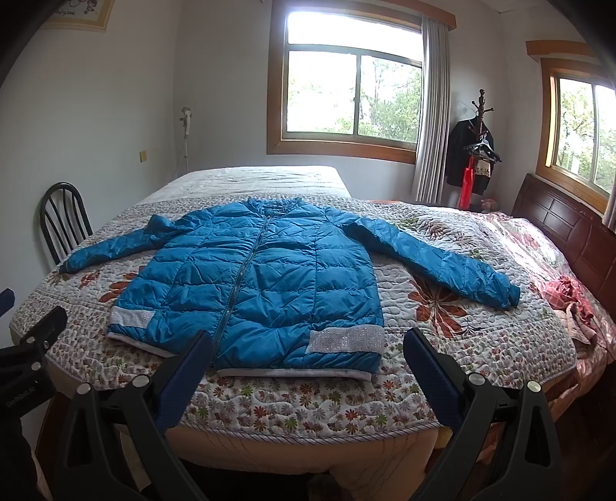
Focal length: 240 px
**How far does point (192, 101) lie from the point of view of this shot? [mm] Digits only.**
1644

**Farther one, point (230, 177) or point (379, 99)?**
point (379, 99)

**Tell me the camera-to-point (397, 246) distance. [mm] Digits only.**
497

